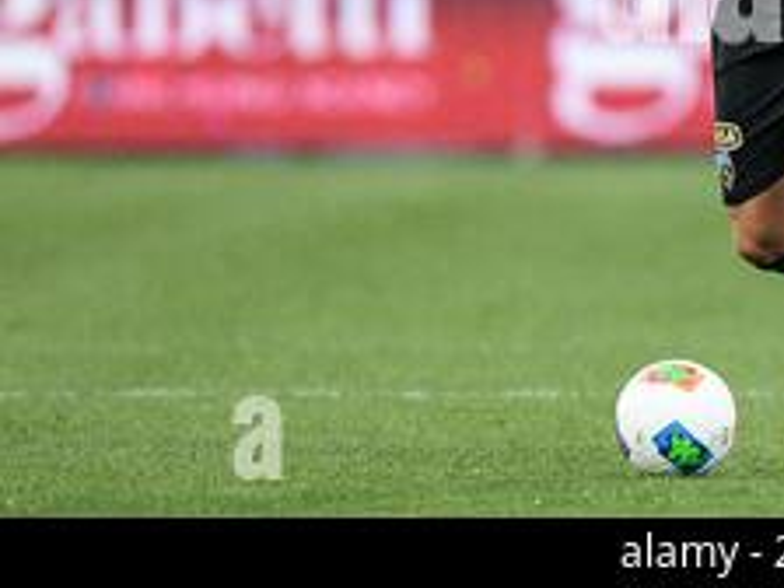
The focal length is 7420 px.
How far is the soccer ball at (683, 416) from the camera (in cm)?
1773.4
